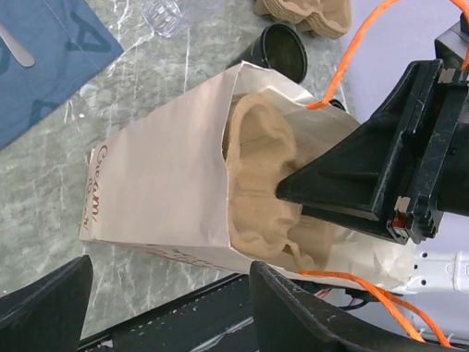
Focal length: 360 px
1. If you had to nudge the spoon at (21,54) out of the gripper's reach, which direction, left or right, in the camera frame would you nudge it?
Left.
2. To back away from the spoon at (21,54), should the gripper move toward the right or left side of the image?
Right.
